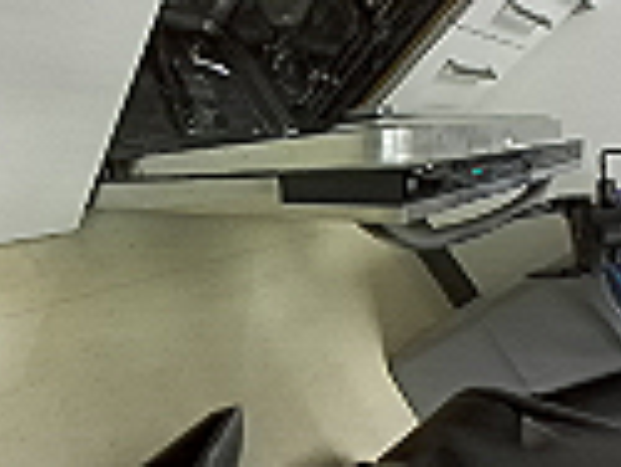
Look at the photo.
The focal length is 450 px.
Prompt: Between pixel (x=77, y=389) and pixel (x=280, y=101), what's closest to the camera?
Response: Pixel (x=77, y=389).

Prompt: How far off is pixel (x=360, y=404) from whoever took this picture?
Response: 1151 mm.

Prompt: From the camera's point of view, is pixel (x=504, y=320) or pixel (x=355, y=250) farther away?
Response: Pixel (x=355, y=250).

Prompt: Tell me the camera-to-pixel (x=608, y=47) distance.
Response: 1196 mm.

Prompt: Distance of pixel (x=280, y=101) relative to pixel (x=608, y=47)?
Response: 872 mm.

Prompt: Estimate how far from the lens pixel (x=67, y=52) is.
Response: 596 mm.

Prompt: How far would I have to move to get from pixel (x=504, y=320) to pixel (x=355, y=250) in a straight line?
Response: 574 mm.

